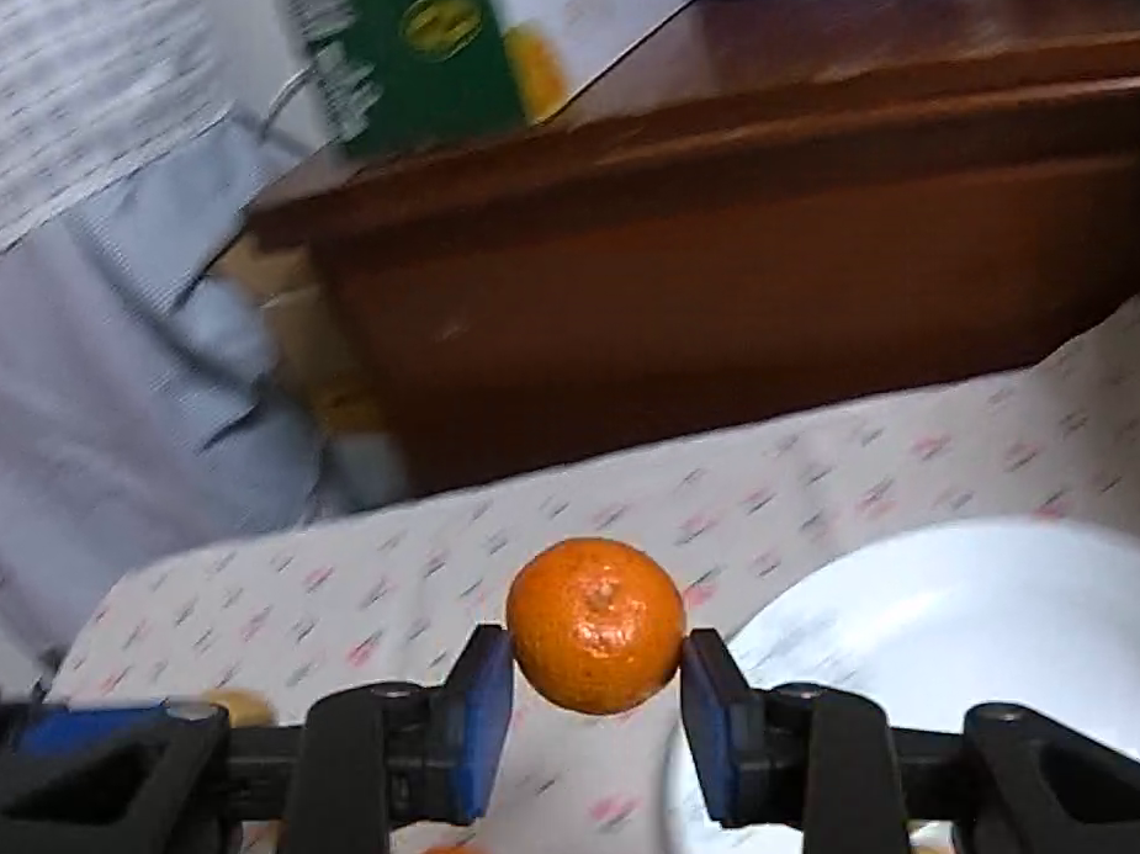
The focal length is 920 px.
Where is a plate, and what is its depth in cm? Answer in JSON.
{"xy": [1037, 653], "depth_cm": 29.4}
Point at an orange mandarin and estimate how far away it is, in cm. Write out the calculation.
Pixel: (595, 638)
Endpoints: (578, 539), (618, 713)
Apparent size = √((618 − 578)² + (713 − 539)²) = 179 px
Actual size ≈ 2.9 cm
Distance from the camera = focal length × actual size / apparent size = 920 × 2.9 / 179 = 14.9 cm
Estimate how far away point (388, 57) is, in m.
0.399
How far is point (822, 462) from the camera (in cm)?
41.6
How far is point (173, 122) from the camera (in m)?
0.659
